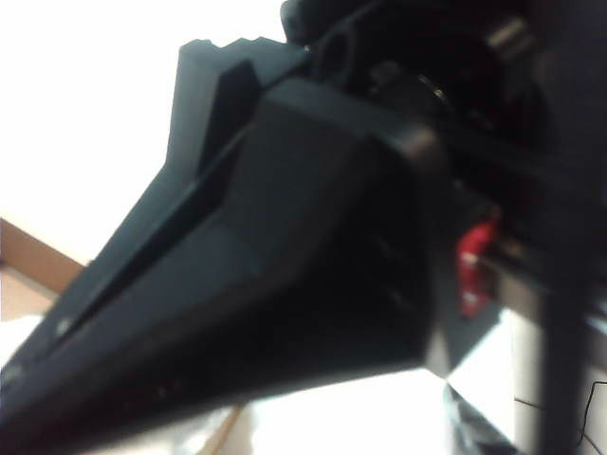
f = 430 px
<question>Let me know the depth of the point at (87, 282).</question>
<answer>7.8 cm</answer>
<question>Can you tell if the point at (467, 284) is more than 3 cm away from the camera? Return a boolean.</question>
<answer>true</answer>
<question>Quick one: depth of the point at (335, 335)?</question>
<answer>9.2 cm</answer>
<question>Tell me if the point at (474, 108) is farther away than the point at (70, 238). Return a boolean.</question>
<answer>false</answer>
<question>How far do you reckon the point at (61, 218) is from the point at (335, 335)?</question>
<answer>25.6 cm</answer>
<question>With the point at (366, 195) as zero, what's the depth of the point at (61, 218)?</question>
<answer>21.6 cm</answer>
